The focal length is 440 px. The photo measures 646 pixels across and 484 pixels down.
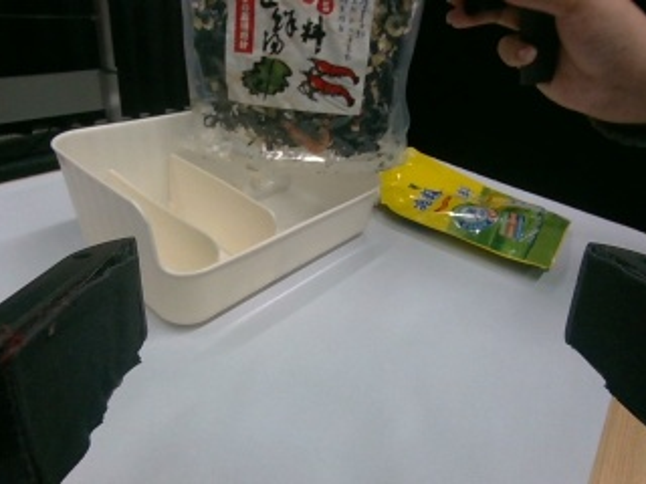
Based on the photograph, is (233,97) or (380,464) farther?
(233,97)

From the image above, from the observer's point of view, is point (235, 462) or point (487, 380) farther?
point (487, 380)

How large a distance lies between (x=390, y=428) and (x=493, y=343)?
0.370 ft

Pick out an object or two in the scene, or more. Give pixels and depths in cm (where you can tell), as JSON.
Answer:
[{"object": "tray", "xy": [138, 236]}, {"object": "bag", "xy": [311, 69], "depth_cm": 30.7}]

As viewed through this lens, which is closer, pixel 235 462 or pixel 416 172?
pixel 235 462

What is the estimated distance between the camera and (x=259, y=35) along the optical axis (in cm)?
29.8

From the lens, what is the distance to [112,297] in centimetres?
7.3

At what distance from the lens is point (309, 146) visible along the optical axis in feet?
1.097

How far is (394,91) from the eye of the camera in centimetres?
32.6

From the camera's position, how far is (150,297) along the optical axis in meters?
0.277

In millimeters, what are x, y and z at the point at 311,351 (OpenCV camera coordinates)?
(-7, 71, 281)

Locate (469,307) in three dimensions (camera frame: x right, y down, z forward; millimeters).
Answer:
(114, 51, 343)

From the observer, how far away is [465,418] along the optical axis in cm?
25.4

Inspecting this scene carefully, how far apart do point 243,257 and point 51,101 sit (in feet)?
5.732

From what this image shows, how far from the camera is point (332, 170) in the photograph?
0.346 m

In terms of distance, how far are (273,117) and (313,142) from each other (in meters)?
0.035

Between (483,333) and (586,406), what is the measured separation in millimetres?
75

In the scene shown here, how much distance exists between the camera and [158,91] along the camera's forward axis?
2285 millimetres
